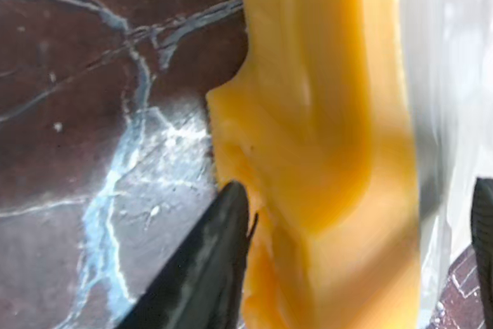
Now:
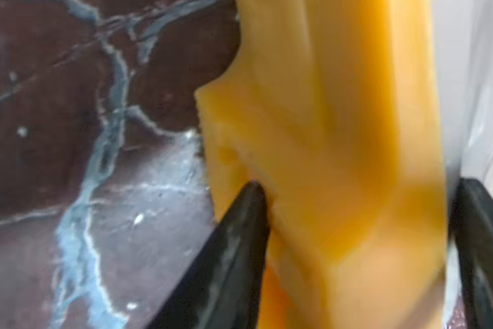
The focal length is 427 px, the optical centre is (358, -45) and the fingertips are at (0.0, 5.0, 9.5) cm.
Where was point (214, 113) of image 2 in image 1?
[222, 112]
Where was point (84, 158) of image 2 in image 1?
[109, 153]
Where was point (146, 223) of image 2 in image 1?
[161, 215]
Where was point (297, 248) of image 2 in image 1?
[287, 226]
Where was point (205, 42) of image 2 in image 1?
[218, 50]
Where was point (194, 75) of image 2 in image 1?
[207, 80]
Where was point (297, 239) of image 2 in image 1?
[288, 219]
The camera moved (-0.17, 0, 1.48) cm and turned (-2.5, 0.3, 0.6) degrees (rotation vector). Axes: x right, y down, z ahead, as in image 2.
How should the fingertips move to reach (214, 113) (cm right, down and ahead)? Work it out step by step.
In image 1: (222, 112)
Lens distortion: small, but non-square pixels can throw off triangulation
Estimated depth ≈ 10.3 cm
Right of the camera ≈ -3.5 cm
Down from the camera ≈ 3.6 cm
From the fingertips = (right, down, depth) - fingertips = (-3.5, 3.6, 10.3) - (0.0, 5.0, 9.5) = (-3.5, -1.4, 0.8) cm
Is that point where the fingertips would close? maybe
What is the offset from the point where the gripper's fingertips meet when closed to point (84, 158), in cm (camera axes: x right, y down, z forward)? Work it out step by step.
In image 1: (109, 153)
Lens distortion: small
Corrected for the turn = (109, 153) rotated by (2.5, -0.3, -0.6) degrees = (113, 134)
Shift in x = 113 - 84 = 29 px
Pixels from centre = 113 - 358 = -245 px
Depth = (focal length × move right - pixels from centre × move ahead) / shift = (427 × (-0.17) - (-245) × 1.48) / 29 = (-72.59 - (-362.6)) / 29 = 290.01 / 29 = 10.0 cm
Right of the camera ≈ -6.4 cm
Down from the camera ≈ 4.5 cm
From the fingertips = (right, down, depth) - fingertips = (-6.4, 4.5, 10.0) - (0.0, 5.0, 9.5) = (-6.4, -0.5, 0.5) cm
Is that point where the fingertips would close? no
